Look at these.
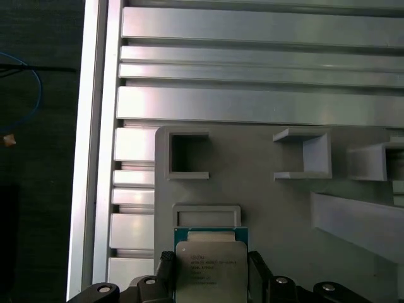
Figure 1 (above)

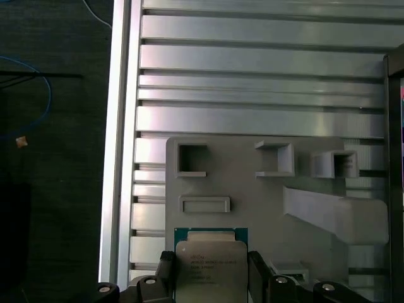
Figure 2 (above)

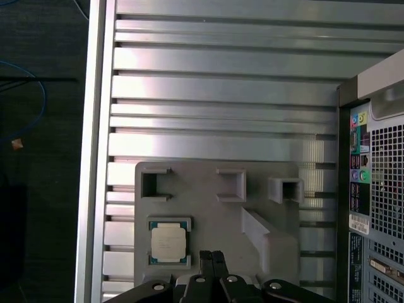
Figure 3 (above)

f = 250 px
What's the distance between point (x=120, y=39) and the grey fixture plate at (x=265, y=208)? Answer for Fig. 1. about 21.1 centimeters
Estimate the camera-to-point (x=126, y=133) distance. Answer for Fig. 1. about 23.3 centimeters
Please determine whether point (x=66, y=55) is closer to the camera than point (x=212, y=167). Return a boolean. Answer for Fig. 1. false
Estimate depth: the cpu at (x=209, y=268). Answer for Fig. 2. about 14.0 centimeters
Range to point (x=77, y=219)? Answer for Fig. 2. about 112.0 centimeters
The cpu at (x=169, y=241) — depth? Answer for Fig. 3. about 31.1 centimeters
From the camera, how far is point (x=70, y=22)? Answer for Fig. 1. about 110.8 centimeters
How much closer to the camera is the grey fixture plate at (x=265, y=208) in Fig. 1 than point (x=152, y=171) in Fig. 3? 7.2 centimeters
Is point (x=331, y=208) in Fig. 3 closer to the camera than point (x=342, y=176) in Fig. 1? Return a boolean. false
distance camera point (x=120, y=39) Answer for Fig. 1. about 24.0 centimeters
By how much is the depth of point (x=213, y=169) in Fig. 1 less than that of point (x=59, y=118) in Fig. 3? 98.2 centimeters
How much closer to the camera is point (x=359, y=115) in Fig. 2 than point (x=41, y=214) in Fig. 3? 87.3 centimeters
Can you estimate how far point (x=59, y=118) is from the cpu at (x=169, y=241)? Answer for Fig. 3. about 114.5 centimeters
